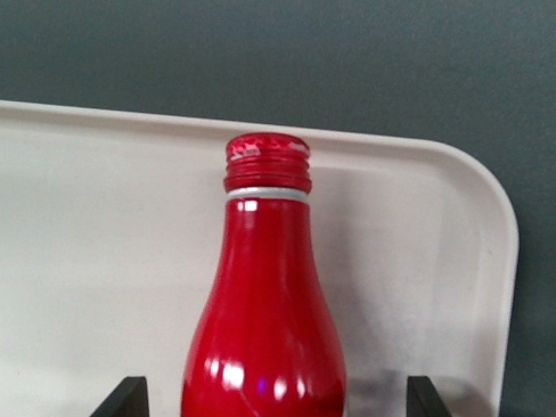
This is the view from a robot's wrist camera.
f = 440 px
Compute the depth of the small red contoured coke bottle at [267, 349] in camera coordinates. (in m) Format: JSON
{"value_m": 0.127}
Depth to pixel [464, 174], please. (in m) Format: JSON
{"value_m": 0.161}
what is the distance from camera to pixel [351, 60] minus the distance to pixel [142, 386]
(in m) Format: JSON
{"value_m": 0.043}
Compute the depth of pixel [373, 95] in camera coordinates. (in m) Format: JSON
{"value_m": 0.176}
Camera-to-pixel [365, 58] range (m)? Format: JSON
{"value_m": 0.179}
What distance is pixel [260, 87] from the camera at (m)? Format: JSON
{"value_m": 0.186}
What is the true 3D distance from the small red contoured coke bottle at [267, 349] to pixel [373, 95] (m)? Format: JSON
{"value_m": 0.108}
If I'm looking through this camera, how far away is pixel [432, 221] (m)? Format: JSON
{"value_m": 0.163}
